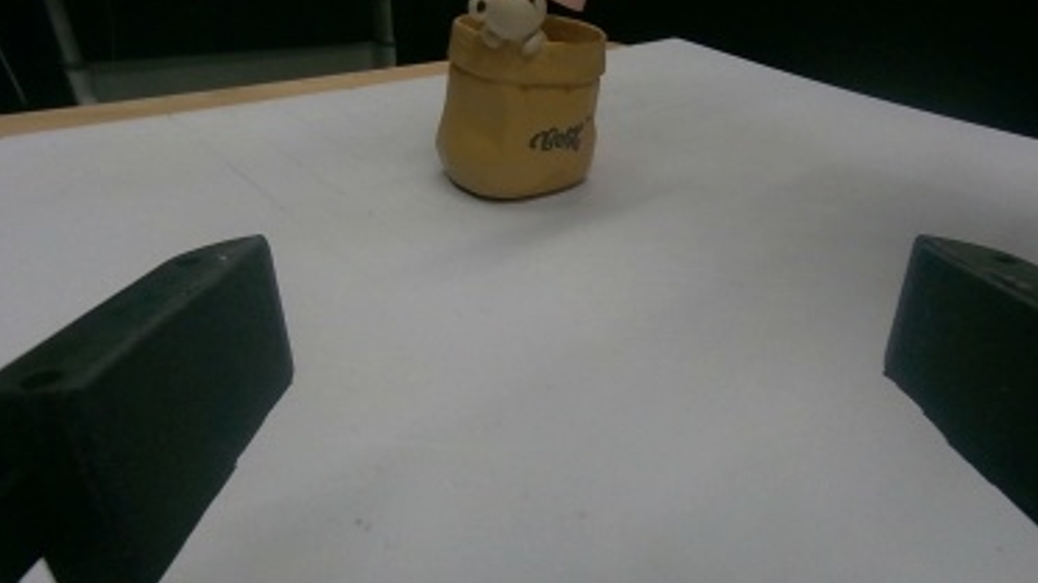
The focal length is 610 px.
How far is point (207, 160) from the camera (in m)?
0.318
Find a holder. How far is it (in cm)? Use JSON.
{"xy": [517, 99], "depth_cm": 28.0}
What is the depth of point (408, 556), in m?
0.147
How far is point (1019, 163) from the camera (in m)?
0.452
